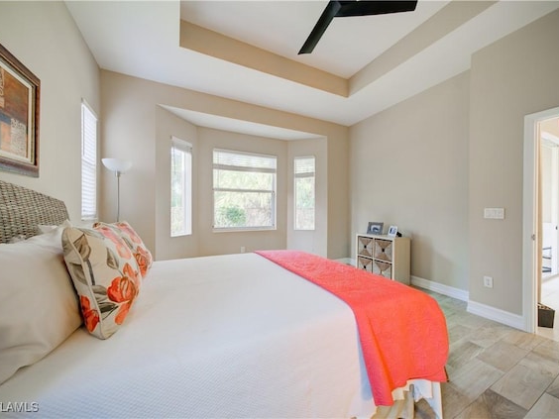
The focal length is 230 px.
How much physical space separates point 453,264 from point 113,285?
350cm

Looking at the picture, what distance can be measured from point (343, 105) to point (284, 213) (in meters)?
2.23

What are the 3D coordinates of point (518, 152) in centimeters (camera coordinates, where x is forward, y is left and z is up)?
(206, -225, 54)

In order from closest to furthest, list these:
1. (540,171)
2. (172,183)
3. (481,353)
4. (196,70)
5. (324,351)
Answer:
1. (324,351)
2. (481,353)
3. (540,171)
4. (196,70)
5. (172,183)

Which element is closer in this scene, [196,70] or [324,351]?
[324,351]

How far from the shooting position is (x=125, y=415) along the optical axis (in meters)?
0.68

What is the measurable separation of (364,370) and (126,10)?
307 centimetres

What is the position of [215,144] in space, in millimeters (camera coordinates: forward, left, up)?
(4057, 1106, 1148)

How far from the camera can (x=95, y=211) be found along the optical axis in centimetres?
266

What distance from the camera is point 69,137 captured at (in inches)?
81.1

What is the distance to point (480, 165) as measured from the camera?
2.34 m

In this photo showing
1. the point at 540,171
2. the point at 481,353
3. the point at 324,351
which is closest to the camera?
the point at 324,351

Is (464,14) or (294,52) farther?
(294,52)

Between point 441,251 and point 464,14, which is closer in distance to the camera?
point 464,14

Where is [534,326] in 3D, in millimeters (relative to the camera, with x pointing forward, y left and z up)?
(1987, -2320, -1060)

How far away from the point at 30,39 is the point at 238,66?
5.59ft

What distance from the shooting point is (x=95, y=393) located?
26.1 inches

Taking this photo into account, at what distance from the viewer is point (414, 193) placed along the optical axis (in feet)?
10.9

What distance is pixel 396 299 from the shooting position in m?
1.18

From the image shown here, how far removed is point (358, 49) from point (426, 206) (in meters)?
2.25

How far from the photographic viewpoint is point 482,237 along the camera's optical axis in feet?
7.62

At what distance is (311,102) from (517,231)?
116 inches

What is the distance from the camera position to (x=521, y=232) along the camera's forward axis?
6.71 ft
